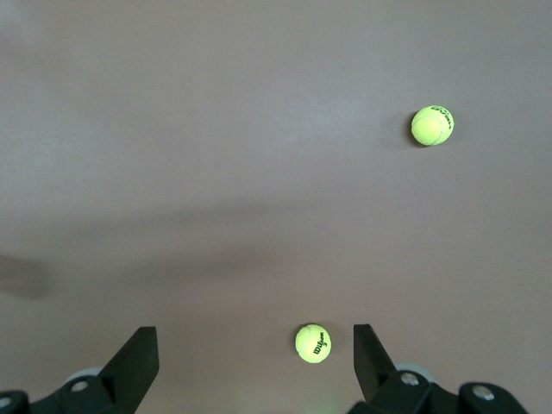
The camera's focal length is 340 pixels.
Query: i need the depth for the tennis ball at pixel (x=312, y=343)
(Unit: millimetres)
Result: 610 mm
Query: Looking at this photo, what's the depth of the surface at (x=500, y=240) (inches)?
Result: 24.9 in
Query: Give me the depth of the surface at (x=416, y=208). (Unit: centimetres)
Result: 62.5 cm
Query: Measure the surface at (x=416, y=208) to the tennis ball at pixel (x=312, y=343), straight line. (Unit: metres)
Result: 0.317 m
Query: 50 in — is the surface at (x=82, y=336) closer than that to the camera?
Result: yes
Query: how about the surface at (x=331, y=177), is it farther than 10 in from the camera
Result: yes
